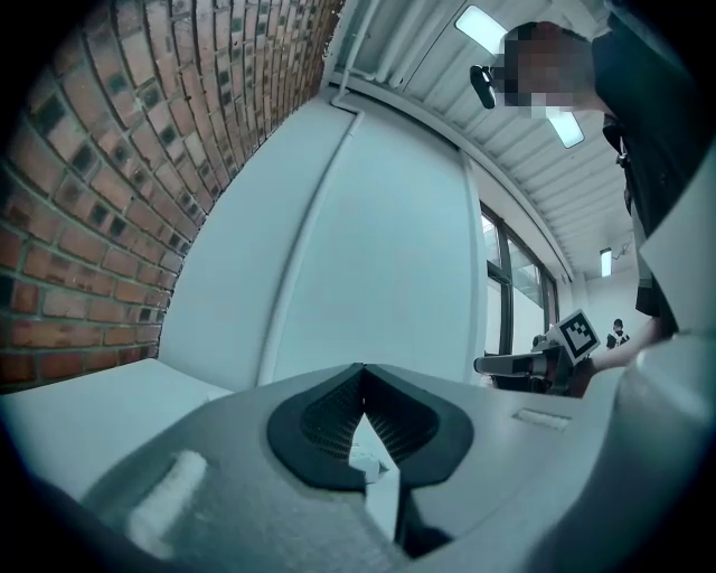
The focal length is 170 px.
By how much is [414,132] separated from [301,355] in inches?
64.75

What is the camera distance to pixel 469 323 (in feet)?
2.580

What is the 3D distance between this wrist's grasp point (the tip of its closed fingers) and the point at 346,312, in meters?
0.486

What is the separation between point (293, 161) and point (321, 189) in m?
0.222

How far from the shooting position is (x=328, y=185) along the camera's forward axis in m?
0.660

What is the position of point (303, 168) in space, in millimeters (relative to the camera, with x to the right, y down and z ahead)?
(-256, -497, 660)

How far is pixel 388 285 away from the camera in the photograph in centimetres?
66.7

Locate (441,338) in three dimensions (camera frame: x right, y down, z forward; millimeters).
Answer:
(368, 274, 704)

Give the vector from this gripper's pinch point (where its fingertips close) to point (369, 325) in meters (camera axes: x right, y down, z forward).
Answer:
(0.025, 0.118, 0.496)

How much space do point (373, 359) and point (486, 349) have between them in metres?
1.313

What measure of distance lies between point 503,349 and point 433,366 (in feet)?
4.255

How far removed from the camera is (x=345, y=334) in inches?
22.42

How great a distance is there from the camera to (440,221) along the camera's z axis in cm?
87.1

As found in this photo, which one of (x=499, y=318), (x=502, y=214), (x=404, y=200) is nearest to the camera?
(x=404, y=200)

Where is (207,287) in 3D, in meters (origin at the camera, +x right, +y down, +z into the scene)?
(-0.503, 0.028, 0.442)

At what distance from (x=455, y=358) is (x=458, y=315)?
0.709ft

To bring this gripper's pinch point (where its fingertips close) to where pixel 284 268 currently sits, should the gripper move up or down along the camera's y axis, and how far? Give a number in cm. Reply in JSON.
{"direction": "up", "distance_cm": 8.9}

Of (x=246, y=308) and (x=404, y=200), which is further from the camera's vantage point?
(x=404, y=200)

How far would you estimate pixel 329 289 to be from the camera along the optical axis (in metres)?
0.585

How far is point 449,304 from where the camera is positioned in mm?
760

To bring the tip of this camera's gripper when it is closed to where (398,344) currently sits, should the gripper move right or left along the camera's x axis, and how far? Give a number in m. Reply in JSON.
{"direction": "right", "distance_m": 0.142}

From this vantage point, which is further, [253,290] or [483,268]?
[483,268]

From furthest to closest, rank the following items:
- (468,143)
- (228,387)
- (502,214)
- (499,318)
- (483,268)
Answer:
(502,214), (499,318), (468,143), (483,268), (228,387)

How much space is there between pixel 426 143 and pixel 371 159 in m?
0.673

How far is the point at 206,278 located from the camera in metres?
0.446

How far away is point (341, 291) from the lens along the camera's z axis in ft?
1.964

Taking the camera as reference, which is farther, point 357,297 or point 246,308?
point 357,297
